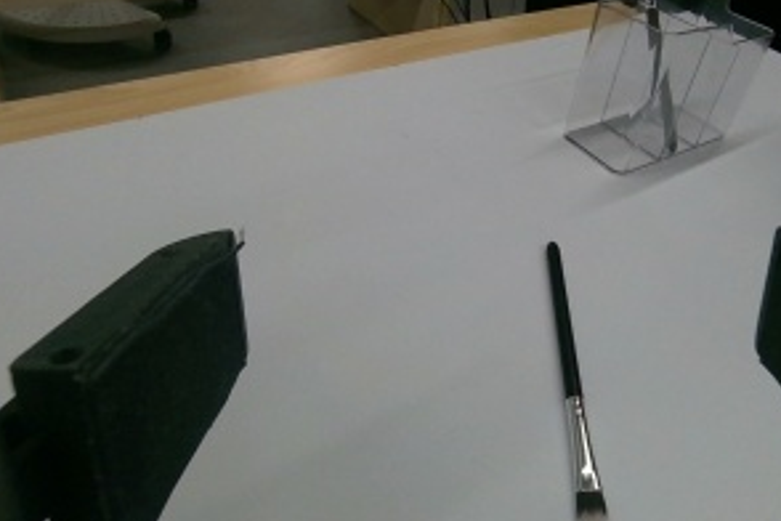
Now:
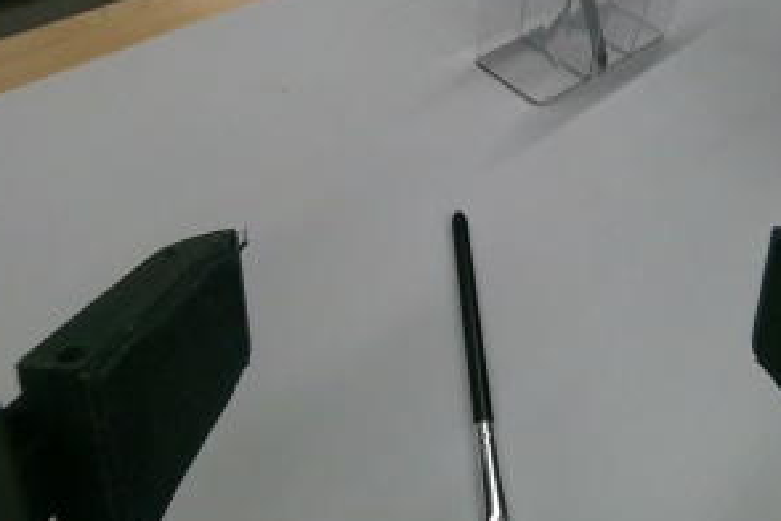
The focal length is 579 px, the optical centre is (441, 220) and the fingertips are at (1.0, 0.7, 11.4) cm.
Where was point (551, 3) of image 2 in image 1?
[634, 99]
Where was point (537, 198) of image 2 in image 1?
[618, 242]
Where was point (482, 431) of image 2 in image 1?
[573, 404]
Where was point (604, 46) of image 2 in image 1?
[675, 137]
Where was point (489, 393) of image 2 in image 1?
[580, 377]
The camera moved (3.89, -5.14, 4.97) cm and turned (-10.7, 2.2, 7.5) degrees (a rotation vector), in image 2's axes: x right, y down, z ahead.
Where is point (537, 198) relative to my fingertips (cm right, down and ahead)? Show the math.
Same point in image 1: (618, 242)
Lens distortion: small
Without the rotation = (618, 242) rotated by (10.7, -2.2, -7.5) degrees = (591, 112)
Disparity in y = 112 - 198 = -86 px
Pixels from centre = 112 - 220 = -108 px
Depth = (focal length * move down - pixels from centre * move ahead) / disparity = (579 * (-5.14) - (-108) * 4.97) / (-86) = (-2976.06 - (-536.76)) / (-86) = -2439.3 / (-86) = 28.4 cm
Right of the camera = (x - centre x) * depth / focal length = (537 - 441) * 28.4 / 579 = 4.7 cm
Down from the camera = (y - centre y) * depth / focal length = (198 - 220) * 28.4 / 579 = -1.1 cm
Offset = (right, down, depth) - fingertips = (4.7, -1.1, 28.4) - (1.0, 0.7, 11.4) = (3.7, -1.8, 17.0) cm
Is that point where the fingertips would close? no
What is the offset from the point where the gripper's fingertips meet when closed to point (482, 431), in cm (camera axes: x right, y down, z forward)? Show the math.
Same point in image 1: (573, 404)
Lens distortion: small
Without the rotation = (573, 404) rotated by (10.7, -2.2, -7.5) degrees = (560, 273)
Disparity in y = 273 - 431 = -158 px
Pixels from centre = 273 - 220 = 53 px
Depth = (focal length * move down - pixels from centre * move ahead) / disparity = (579 * (-5.14) - 53 * 4.97) / (-158) = (-2976.06 - 263.41) / (-158) = -3239.47 / (-158) = 20.5 cm
Right of the camera = (x - centre x) * depth / focal length = (482 - 441) * 20.5 / 579 = 1.5 cm
Down from the camera = (y - centre y) * depth / focal length = (431 - 220) * 20.5 / 579 = 7.5 cm
Offset = (right, down, depth) - fingertips = (1.5, 7.5, 20.5) - (1.0, 0.7, 11.4) = (0.5, 6.8, 9.1) cm
Is that point where the fingertips would close? no
